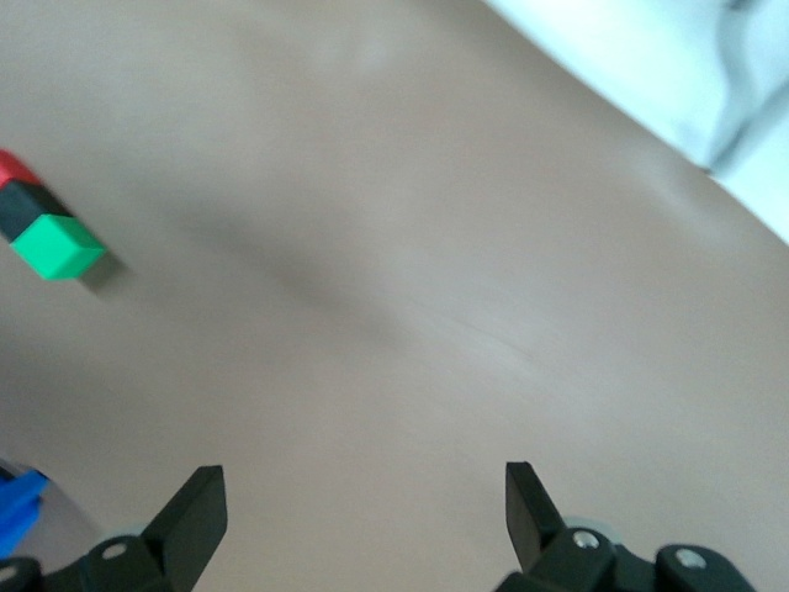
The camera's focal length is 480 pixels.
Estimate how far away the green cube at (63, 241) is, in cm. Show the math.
Physical size ≈ 4.8 cm
Edges: (36, 269), (81, 224)
Apparent size = √((81 − 36)² + (269 − 224)²) = 64 px
Depth = focal length × physical size ÷ apparent size = 480 × 4.8 ÷ 64 = 36.0 cm
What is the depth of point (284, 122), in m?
0.388
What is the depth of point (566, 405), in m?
0.415
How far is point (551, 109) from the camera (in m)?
0.397
